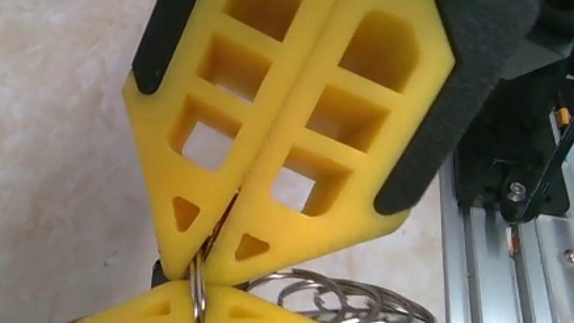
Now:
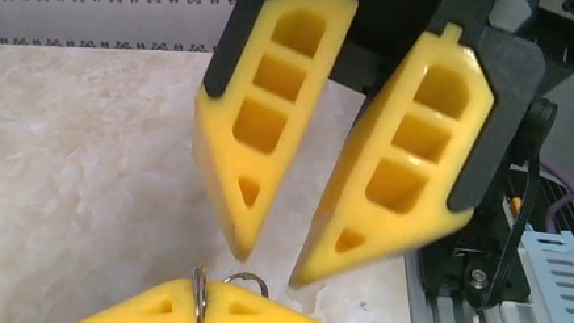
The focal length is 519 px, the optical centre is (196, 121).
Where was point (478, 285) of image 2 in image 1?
[515, 198]
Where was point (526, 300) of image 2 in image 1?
[563, 214]
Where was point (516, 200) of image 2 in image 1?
[564, 111]
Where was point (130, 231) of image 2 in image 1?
hidden
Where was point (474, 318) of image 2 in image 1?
[507, 229]
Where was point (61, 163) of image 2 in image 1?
[82, 57]
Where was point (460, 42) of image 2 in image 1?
moved
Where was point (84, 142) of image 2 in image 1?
[106, 35]
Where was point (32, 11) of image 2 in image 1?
out of view
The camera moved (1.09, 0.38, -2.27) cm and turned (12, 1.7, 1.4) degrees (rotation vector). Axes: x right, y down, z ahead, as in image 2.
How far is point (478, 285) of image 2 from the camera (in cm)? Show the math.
In image 1: (515, 198)
Lens distortion: small
Without the rotation = (515, 198) rotated by (-12, -1.7, -1.4) degrees = (514, 304)
Shift in x = 514 − 478 = 36 px
Pixels from centre = 514 − 196 = 318 px
Depth = (focal length × move right − pixels from centre × move ahead) ÷ shift = (519 × 1.09 − 318 × (-2.27)) ÷ 36 = (565.71 − (-721.86)) ÷ 36 = 1287.57 ÷ 36 = 35.8 cm
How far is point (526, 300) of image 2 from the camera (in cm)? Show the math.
In image 1: (563, 214)
Lens distortion: small
Without the rotation = (563, 214) rotated by (-12, -1.7, -1.4) degrees = (565, 320)
Shift in x = 565 − 526 = 39 px
Pixels from centre = 565 − 196 = 369 px
Depth = (focal length × move right − pixels from centre × move ahead) ÷ shift = (519 × 1.09 − 369 × (-2.27)) ÷ 39 = (565.71 − (-837.63)) ÷ 39 = 1403.34 ÷ 39 = 36.0 cm
